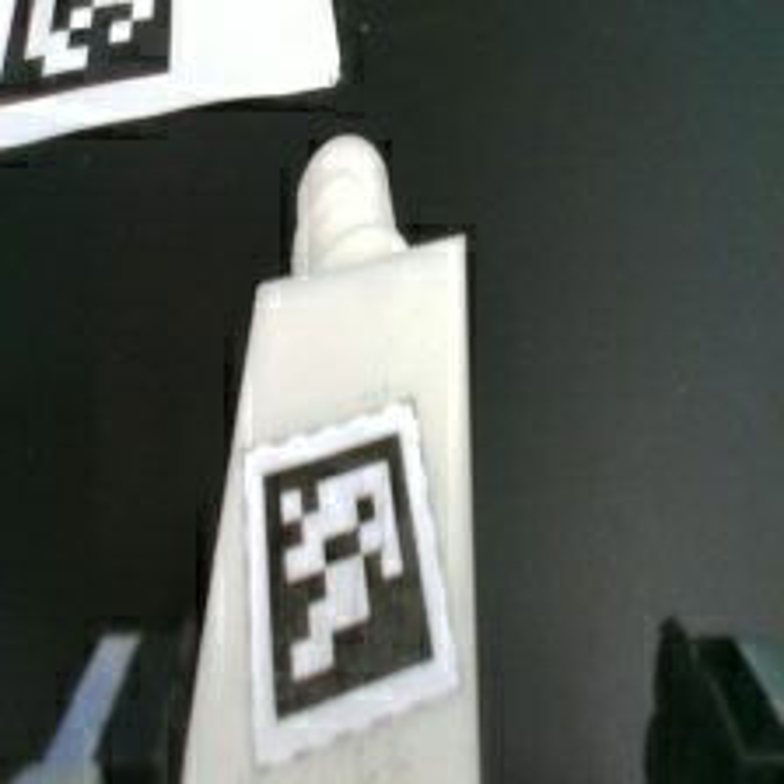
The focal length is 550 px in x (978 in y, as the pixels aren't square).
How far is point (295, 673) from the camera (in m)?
0.068
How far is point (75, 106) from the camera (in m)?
0.158
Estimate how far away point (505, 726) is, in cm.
10.2
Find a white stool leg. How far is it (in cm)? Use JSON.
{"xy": [351, 456], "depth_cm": 7.9}
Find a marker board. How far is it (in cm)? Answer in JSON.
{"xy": [141, 64], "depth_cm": 16.5}
